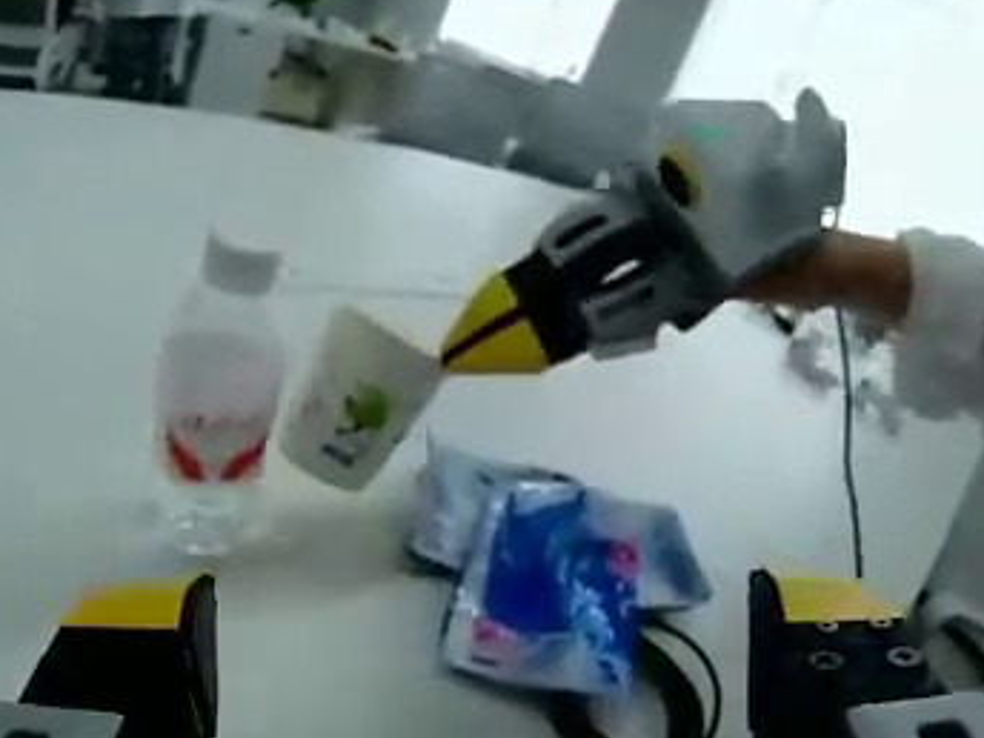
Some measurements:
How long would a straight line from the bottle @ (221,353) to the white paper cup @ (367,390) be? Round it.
7 cm.

